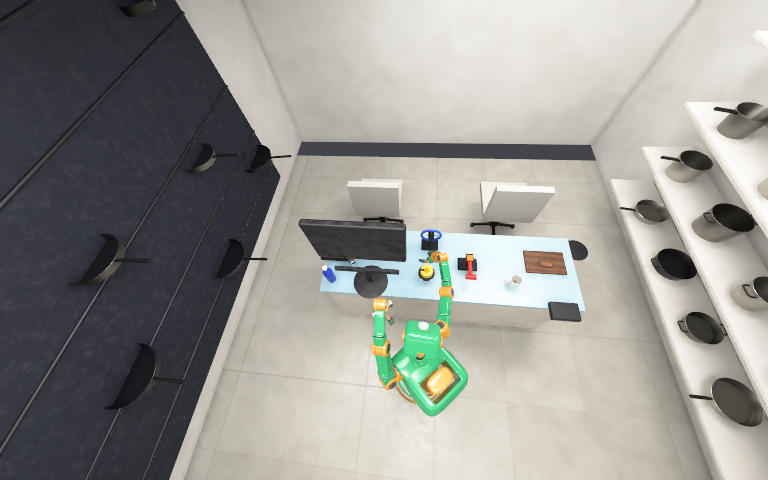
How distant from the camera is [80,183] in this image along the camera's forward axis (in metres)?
1.307

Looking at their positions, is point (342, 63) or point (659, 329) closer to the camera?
point (659, 329)

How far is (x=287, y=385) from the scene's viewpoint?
243.9cm

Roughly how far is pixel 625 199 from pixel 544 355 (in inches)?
63.17

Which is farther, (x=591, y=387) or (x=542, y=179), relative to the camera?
(x=542, y=179)

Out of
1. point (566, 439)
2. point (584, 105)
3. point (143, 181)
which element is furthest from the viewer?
point (584, 105)

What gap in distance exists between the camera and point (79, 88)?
50.55 inches

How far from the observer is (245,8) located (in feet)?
8.484

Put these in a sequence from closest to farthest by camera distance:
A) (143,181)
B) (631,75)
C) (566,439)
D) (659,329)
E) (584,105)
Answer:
(143,181)
(566,439)
(659,329)
(631,75)
(584,105)

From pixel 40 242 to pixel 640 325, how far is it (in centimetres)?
411.9

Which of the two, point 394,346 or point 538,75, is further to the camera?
point 538,75

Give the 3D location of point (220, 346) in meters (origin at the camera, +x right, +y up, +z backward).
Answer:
(-1.522, -0.991, -2.507)

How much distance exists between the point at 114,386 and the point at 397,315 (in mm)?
1976

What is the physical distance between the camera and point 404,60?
285.2cm

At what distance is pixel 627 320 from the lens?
2.483 m

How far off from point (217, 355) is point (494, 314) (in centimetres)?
249.5

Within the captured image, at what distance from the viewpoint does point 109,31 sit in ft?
4.571

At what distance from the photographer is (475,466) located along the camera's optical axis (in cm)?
207.0

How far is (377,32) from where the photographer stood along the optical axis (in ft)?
8.694

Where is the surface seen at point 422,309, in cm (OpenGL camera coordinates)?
(33.1, -59.8, -231.6)

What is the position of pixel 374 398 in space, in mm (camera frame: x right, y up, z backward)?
(-82, -1376, -2338)

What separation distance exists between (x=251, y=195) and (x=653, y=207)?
3.719m

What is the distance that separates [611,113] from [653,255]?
6.245ft
